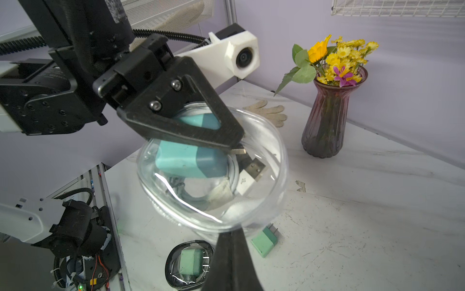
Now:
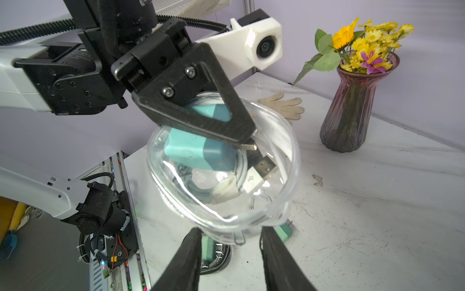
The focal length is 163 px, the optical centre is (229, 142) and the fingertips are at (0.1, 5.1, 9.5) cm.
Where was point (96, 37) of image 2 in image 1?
[69, 56]
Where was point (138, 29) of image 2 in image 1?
[113, 46]
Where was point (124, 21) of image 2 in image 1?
[98, 39]
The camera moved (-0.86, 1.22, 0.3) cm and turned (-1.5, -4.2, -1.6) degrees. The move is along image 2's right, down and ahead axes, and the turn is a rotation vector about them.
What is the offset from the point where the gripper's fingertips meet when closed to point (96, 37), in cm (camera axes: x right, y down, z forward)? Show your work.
Same point in image 1: (69, 56)
Lens distortion: small, but non-square pixels can throw off triangulation
Estimated depth ≈ 15.9 cm
Right of the camera ≈ -13.0 cm
Down from the camera ≈ -9.5 cm
From the fingertips = (right, down, depth) - fingertips = (-13.0, -9.5, 15.9) - (0.1, 5.1, 9.5) = (-13.1, -14.6, 6.4) cm
Between the fingers? no
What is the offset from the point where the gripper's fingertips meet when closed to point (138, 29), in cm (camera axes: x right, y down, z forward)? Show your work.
Same point in image 1: (113, 46)
Lens distortion: small, but non-square pixels can throw off triangulation
Estimated depth ≈ 16.1 cm
Right of the camera ≈ -9.0 cm
Down from the camera ≈ -10.3 cm
From the fingertips = (right, down, depth) - fingertips = (-9.0, -10.3, 16.1) - (0.1, 5.1, 9.5) = (-9.1, -15.4, 6.6) cm
Between the fingers? no
